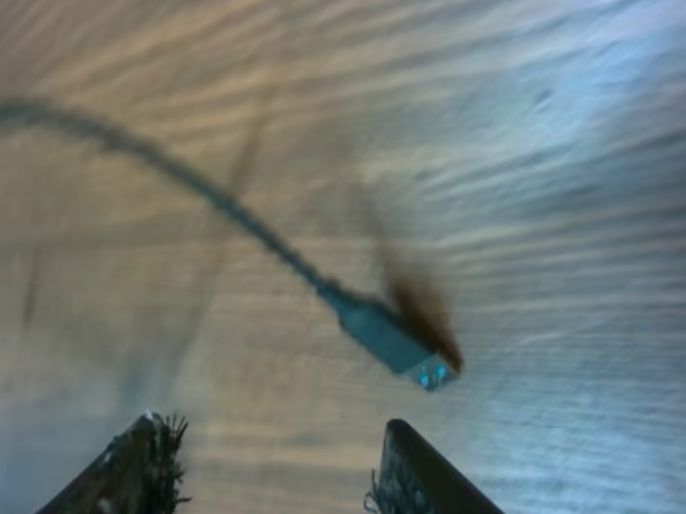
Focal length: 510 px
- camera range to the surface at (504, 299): 14.3 cm
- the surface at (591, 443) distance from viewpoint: 14.1 cm
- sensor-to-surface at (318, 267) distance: 17.0 cm
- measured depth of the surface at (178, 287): 20.9 cm
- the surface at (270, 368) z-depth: 19.3 cm
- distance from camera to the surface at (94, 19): 19.4 cm
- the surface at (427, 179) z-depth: 14.4 cm
